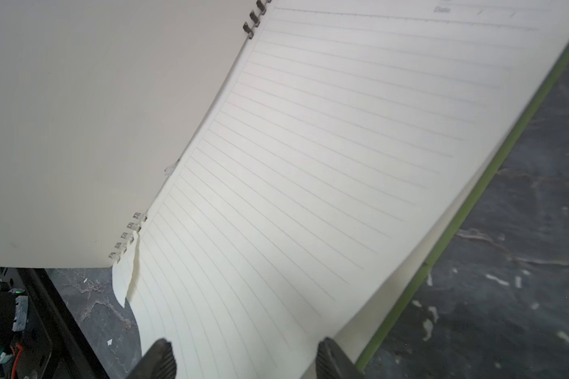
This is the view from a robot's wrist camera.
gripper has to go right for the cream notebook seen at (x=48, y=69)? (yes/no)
No
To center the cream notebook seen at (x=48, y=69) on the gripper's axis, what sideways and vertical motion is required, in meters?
0.10 m to the left and 0.08 m up
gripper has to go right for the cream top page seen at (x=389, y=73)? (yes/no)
Yes
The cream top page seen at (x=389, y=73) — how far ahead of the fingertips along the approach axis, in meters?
0.09 m
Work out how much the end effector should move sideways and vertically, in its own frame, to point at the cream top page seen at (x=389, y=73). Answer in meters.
0.07 m to the right and 0.08 m up
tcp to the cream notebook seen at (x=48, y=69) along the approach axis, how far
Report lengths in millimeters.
86 mm
